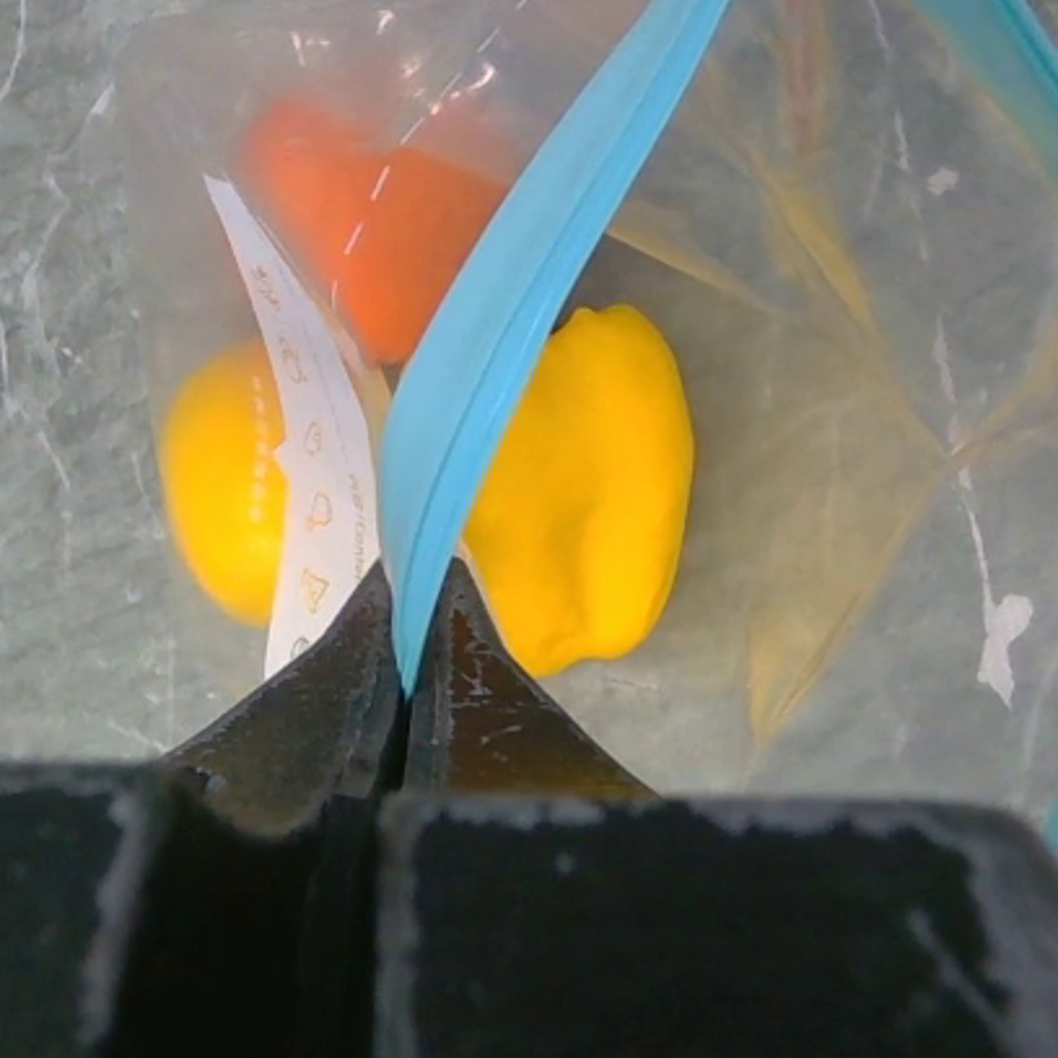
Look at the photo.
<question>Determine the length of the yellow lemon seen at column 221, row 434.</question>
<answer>2.6in</answer>
